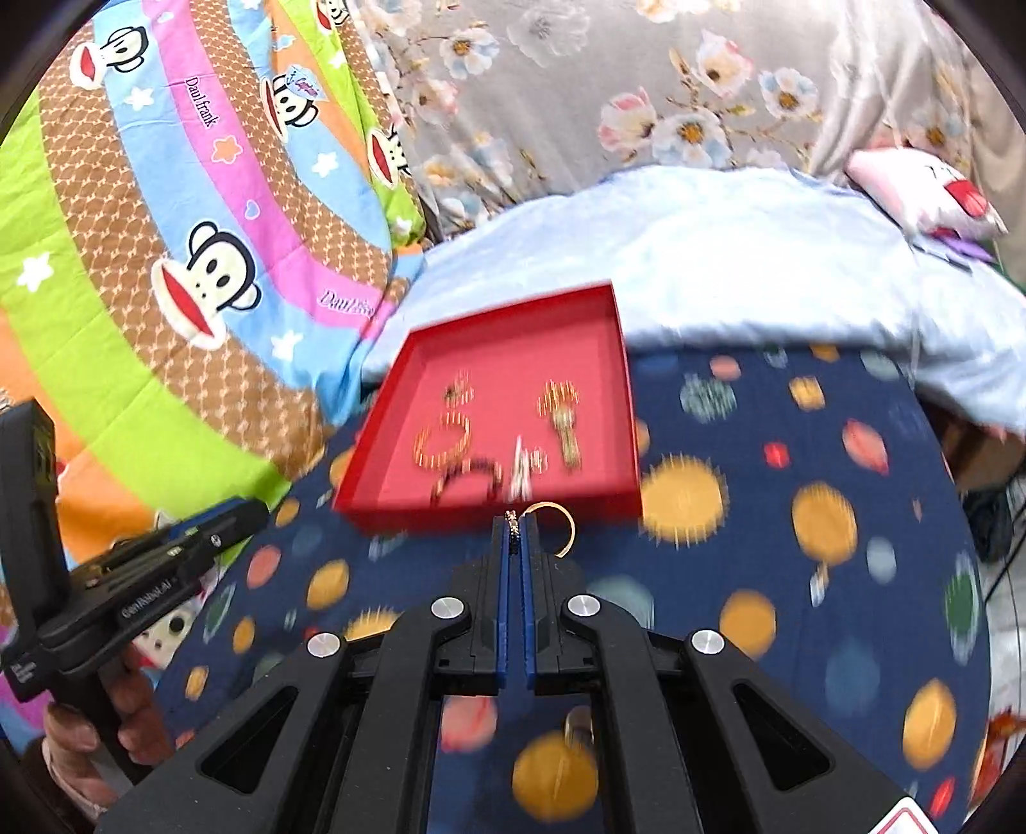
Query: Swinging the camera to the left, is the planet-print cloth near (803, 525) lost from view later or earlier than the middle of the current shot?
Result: Earlier
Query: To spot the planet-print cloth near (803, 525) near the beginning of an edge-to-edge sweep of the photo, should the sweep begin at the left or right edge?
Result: Right
